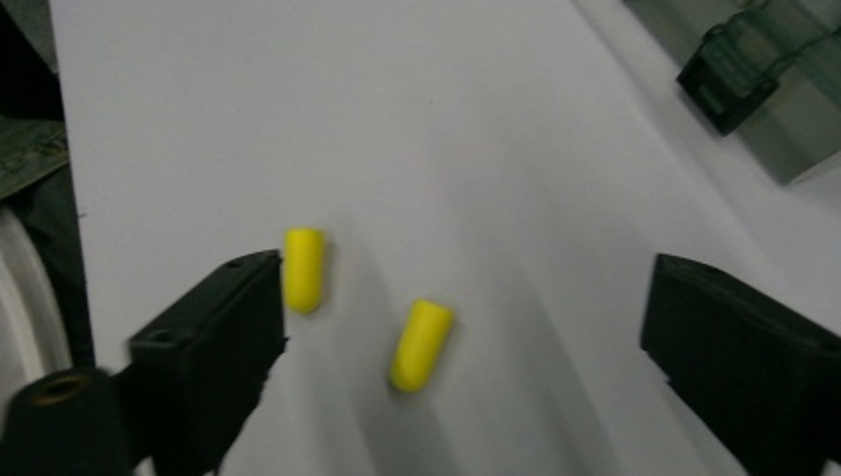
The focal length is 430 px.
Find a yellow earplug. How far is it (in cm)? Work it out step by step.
Pixel: (425, 332)
Edges: (403, 389), (437, 304)
Span in the image = √((437 - 403)² + (389 - 304)²) = 92 px
Physical span ≈ 2.5 cm
Depth = focal length · physical span / span in the image = 430 · 2.5 / 92 = 11.7 cm
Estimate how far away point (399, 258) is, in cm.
14.0
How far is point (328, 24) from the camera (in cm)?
17.9
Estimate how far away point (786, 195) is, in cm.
14.1
